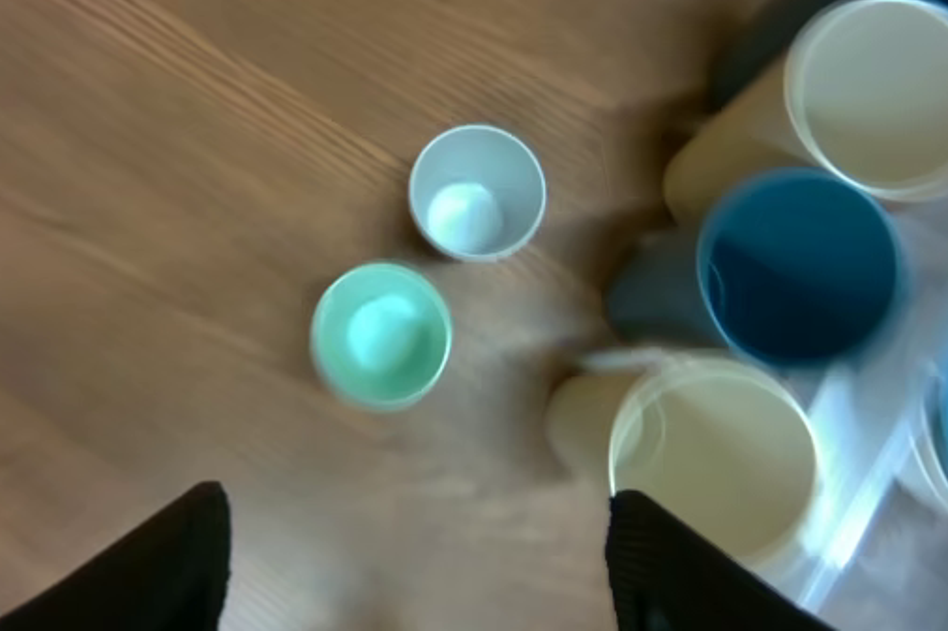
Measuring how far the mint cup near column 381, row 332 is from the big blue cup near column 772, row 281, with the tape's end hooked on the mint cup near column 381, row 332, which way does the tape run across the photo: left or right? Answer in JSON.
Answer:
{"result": "right"}
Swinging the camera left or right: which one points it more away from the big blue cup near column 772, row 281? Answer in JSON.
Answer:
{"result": "left"}
